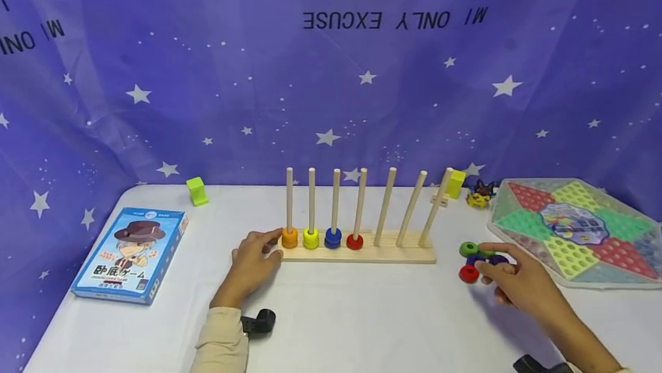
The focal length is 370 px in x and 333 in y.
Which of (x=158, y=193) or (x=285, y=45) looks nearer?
(x=285, y=45)

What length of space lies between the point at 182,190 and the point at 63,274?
0.271m

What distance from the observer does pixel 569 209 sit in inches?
30.43

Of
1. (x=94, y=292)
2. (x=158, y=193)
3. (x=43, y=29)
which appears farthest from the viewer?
(x=158, y=193)

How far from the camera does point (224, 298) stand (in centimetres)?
53.5

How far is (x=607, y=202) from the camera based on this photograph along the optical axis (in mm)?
798

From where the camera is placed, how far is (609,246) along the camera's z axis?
0.718 meters

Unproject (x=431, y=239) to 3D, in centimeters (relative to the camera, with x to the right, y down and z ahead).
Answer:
(18.0, 10.5, 71.3)

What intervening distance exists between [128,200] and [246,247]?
1.007 feet

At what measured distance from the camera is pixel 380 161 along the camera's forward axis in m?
0.763

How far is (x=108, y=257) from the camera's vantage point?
595mm

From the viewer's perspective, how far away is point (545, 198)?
2.616 feet

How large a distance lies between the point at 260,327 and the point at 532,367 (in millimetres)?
342

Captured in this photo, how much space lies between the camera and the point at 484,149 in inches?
30.17

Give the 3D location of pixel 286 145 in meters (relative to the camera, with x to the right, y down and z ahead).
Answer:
(-0.087, -0.089, 0.701)

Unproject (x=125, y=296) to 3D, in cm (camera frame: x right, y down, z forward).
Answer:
(-32.2, 19.2, 55.6)

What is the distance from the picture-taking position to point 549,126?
0.734 metres

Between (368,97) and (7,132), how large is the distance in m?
0.542

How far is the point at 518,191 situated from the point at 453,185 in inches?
6.07

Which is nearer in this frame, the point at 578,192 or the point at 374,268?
the point at 374,268

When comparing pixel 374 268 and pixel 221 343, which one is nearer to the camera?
pixel 221 343

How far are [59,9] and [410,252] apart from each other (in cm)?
70.1

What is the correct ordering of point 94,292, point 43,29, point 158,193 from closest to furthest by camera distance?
point 43,29
point 94,292
point 158,193
